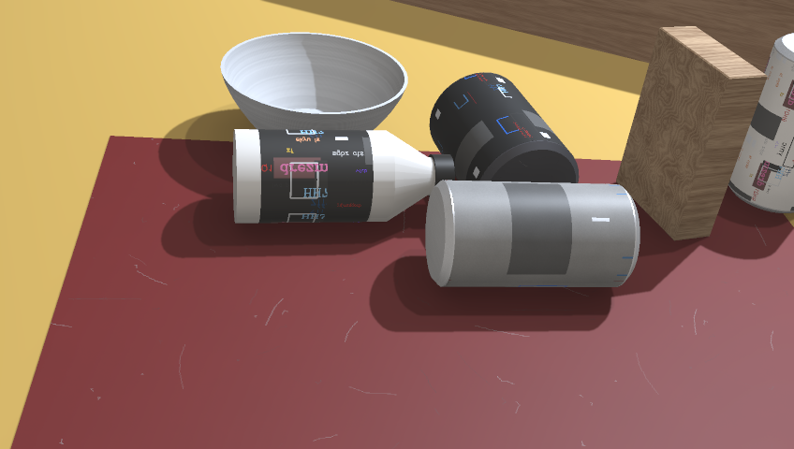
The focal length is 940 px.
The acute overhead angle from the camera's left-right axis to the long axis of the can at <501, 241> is 8 deg.
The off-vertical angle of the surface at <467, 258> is 8 deg.
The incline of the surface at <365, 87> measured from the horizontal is 56 deg.
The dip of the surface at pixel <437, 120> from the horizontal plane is 81 deg.
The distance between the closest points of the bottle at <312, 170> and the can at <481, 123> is 6 millimeters.
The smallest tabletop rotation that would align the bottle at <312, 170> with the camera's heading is 75 deg.
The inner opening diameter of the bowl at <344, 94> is 133 millimeters.
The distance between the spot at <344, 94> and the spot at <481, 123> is 155 millimeters.
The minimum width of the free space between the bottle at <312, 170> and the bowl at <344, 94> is 12 millimeters.
